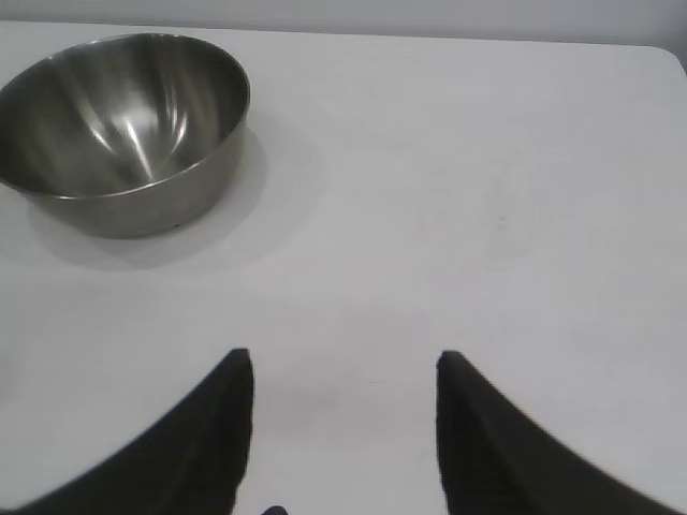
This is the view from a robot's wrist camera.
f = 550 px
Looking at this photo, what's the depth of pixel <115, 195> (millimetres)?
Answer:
About 287 millimetres.
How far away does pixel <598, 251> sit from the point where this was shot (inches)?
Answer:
About 13.1 inches.
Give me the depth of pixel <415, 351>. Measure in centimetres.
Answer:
About 29.0 centimetres.
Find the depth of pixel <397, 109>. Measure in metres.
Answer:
About 0.430 metres.
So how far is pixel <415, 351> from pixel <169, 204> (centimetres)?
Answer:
About 16.1 centimetres.
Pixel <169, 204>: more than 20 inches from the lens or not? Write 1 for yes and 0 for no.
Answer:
0
